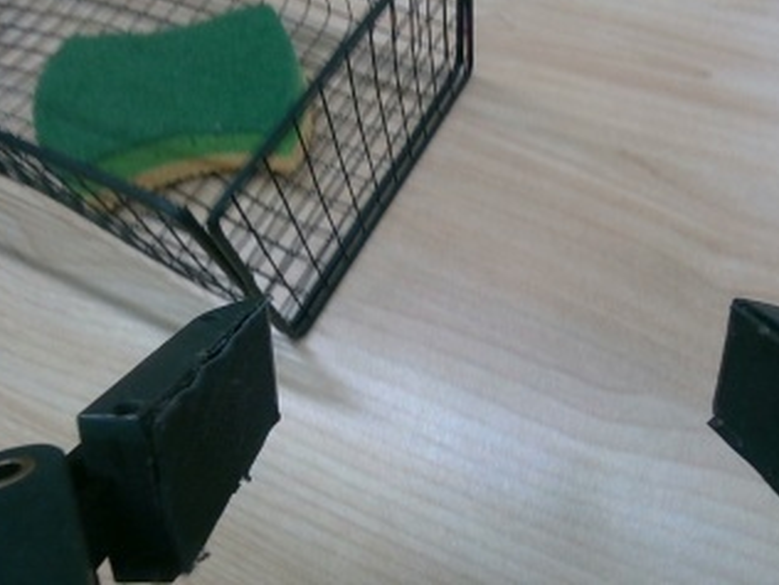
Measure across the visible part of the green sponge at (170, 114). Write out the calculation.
True size ~ 6.5 cm
Endpoints: (156, 31), (183, 181)
Apparent size = sqrt((183 - 156)**2 + (181 - 31)**2) = 152 px
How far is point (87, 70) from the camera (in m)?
0.211
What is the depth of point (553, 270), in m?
0.198
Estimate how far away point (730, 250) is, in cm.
19.9
